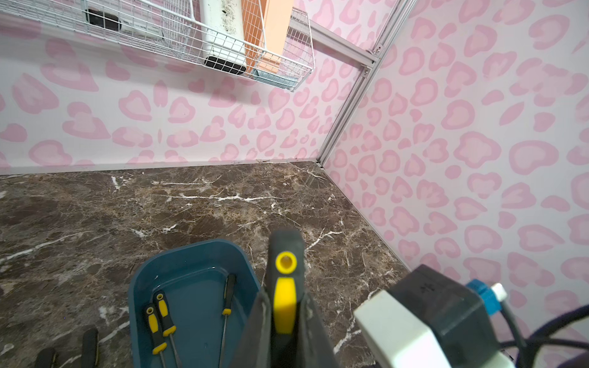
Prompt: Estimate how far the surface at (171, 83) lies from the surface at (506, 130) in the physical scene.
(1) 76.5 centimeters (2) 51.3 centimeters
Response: 1

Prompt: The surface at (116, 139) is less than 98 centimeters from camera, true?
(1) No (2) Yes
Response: 2

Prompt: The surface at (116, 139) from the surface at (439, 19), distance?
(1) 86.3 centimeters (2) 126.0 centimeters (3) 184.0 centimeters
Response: 1

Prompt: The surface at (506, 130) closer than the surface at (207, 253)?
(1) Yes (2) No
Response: 2

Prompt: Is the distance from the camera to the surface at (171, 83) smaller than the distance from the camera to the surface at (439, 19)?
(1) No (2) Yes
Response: 2

